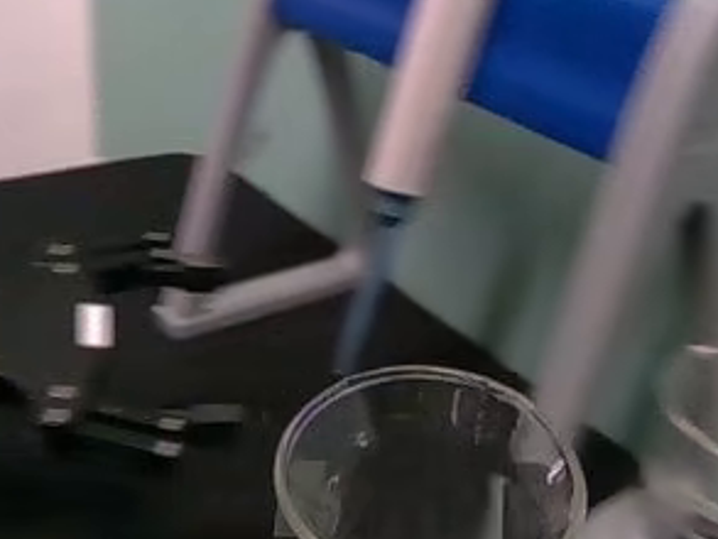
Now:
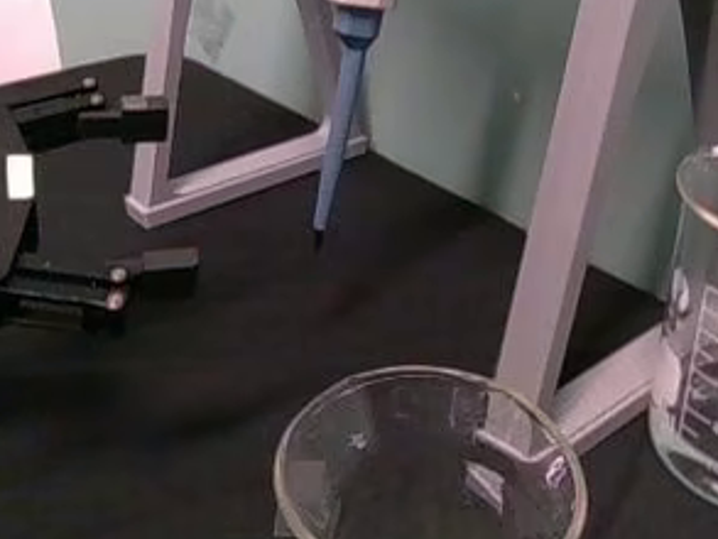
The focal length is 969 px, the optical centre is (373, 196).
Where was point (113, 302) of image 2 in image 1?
[169, 450]
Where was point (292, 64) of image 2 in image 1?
[320, 189]
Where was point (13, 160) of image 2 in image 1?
[92, 309]
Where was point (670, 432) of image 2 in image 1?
out of view
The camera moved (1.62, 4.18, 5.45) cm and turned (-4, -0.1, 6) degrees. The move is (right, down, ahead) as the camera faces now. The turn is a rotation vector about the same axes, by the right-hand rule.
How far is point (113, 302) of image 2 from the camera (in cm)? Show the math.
Same point in image 1: (169, 450)
Lens distortion: small
Without the rotation = (169, 450) rotated by (4, 0.1, -6) degrees = (198, 398)
Shift in y = 398 - 302 = 96 px
Pixels from centre = 398 - 196 = 202 px
Depth = (focal length × move down - pixels from centre × move ahead) / shift = (969 × 4.18 - 202 × 5.45) / 96 = (4050.42 - 1100.9) / 96 = 2949.52 / 96 = 30.7 cm
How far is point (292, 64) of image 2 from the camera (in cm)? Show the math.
Same point in image 1: (320, 189)
Lens distortion: small
Without the rotation = (320, 189) rotated by (4, 0.1, -6) degrees = (318, 127)
Shift in y = 127 - 64 = 63 px
Pixels from centre = 127 - 196 = -69 px
Depth = (focal length × move down - pixels from centre × move ahead) / shift = (969 × 4.18 - (-69) × 5.45) / 63 = (4050.42 - (-376.05)) / 63 = 4426.47 / 63 = 70.3 cm
